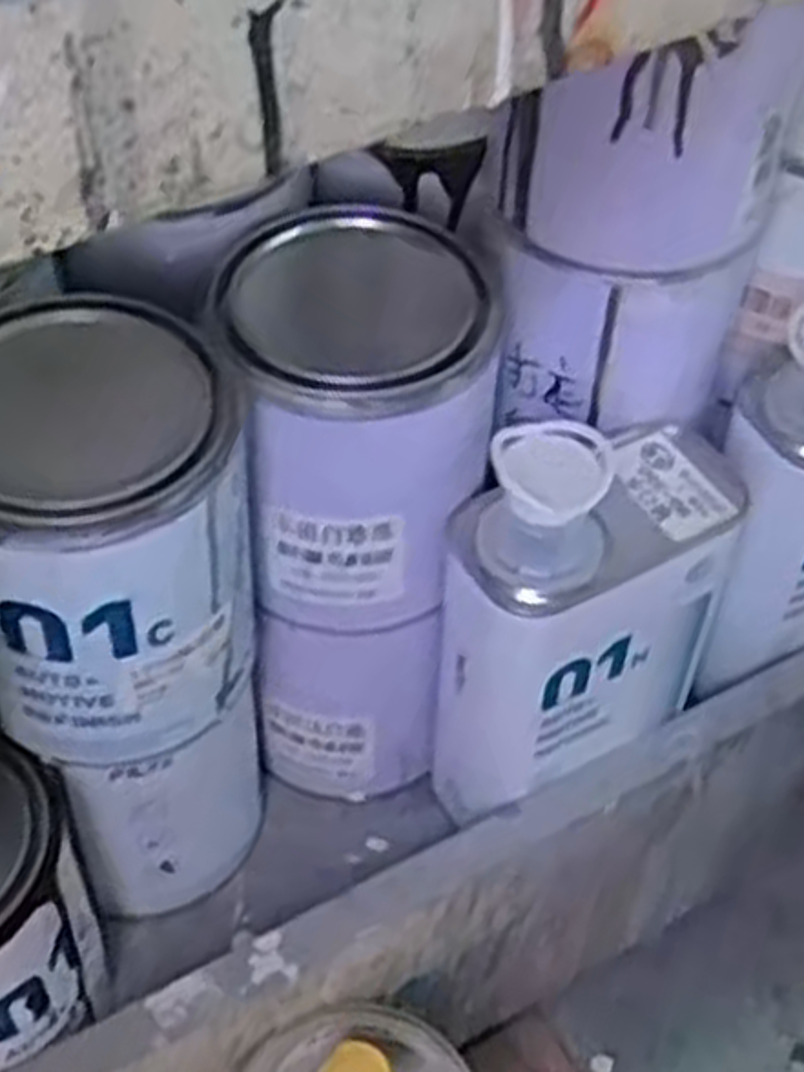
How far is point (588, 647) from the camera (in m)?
0.536
